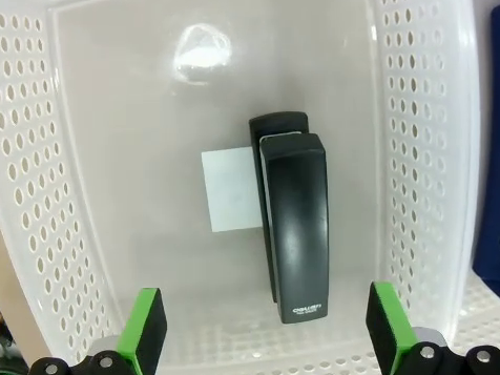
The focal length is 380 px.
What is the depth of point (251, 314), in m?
0.250
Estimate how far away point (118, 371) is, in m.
0.088
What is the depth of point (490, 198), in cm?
23.3
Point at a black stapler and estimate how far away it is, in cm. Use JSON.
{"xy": [291, 229], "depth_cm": 18.1}
